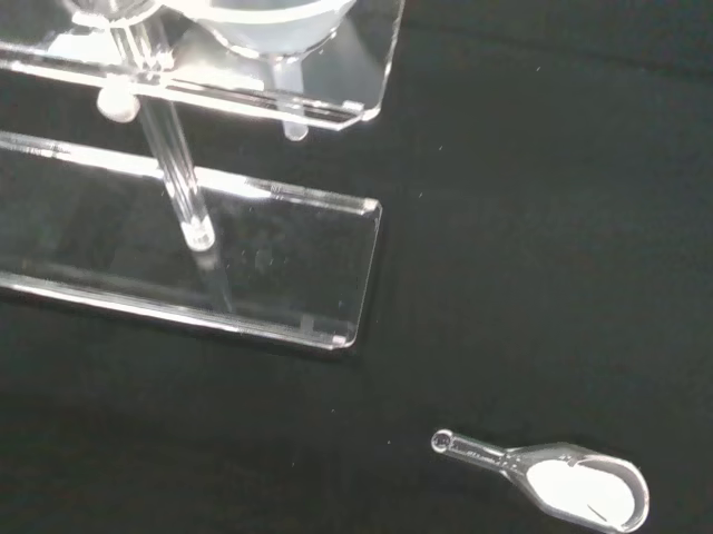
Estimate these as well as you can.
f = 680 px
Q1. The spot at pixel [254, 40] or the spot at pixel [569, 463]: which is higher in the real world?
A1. The spot at pixel [254, 40].

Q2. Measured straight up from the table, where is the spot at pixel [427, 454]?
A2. Approximately 0.0 centimeters.

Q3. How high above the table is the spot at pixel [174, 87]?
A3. Approximately 17.9 centimeters.

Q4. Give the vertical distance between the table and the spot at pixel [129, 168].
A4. Approximately 0.0 centimeters.

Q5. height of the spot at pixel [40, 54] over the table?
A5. Approximately 18.3 centimeters.

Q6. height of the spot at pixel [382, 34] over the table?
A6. Approximately 18.7 centimeters.

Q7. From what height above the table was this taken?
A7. Approximately 35.2 centimeters.

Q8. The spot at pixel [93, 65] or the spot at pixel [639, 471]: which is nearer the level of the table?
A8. The spot at pixel [639, 471].

